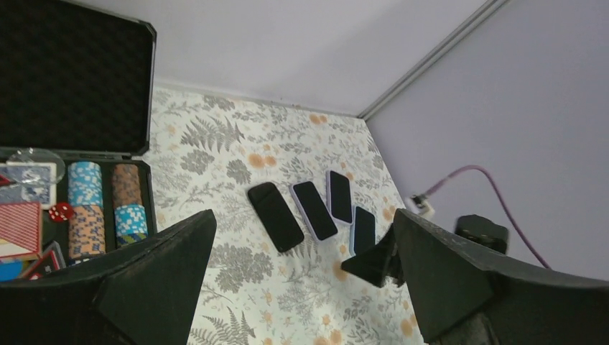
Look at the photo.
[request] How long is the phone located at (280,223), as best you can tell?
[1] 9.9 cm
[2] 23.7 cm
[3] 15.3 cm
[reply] [3]
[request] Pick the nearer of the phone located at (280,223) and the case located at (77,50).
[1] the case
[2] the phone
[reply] [1]
